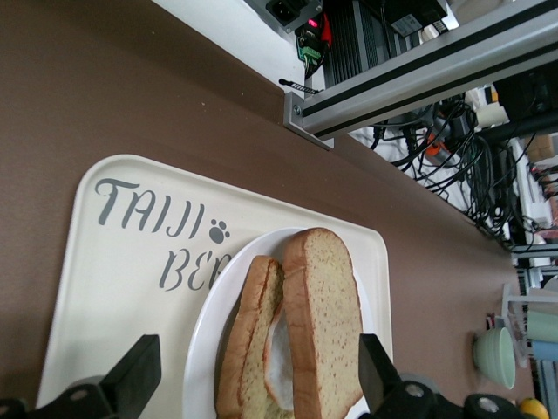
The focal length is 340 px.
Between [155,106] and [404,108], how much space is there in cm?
22.4

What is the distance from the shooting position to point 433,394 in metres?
0.102

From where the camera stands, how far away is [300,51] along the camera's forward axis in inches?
15.92

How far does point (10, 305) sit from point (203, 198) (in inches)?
5.33

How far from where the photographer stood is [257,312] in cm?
23.9

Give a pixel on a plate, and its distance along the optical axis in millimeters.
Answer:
(202, 371), 217 millimeters

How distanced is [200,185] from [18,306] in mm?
137

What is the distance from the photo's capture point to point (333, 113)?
34.3cm

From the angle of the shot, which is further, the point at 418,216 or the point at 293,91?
the point at 418,216

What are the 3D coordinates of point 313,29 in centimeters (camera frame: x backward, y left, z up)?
(-41.1, -3.9, 22.5)

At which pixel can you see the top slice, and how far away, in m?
(323,323), 0.241 m

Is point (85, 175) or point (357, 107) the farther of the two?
point (357, 107)

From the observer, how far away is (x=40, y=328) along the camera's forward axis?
180 mm

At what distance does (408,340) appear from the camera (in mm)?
493

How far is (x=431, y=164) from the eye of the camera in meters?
0.682

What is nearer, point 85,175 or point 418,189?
point 85,175

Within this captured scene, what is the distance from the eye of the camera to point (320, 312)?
242 millimetres

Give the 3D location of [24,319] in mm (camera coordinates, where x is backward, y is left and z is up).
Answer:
(-175, 134, -56)
